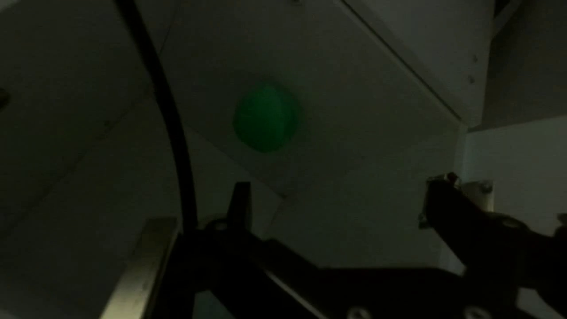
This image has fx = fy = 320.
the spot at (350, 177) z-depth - 35.9 centimetres.
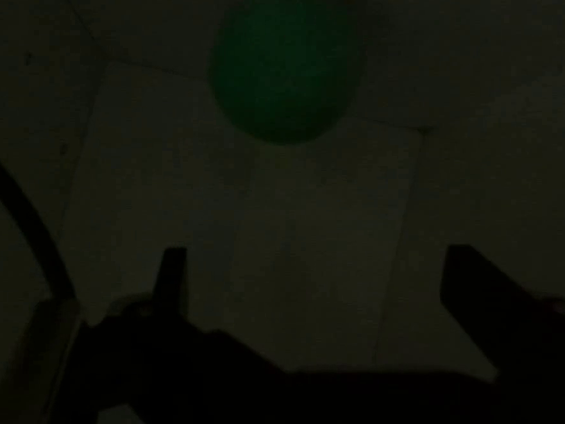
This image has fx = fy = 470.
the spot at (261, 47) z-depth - 17.3 centimetres.
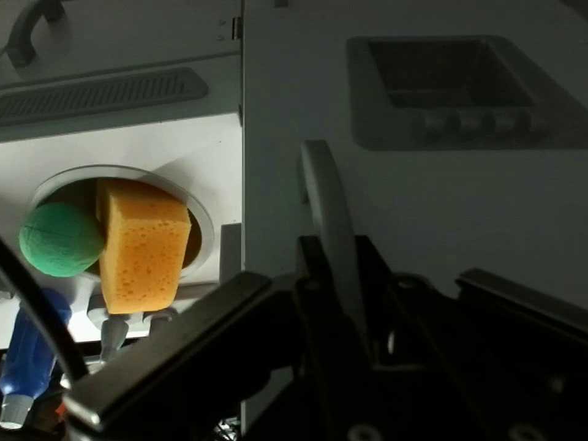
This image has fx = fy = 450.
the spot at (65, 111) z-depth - 32.7 centimetres.
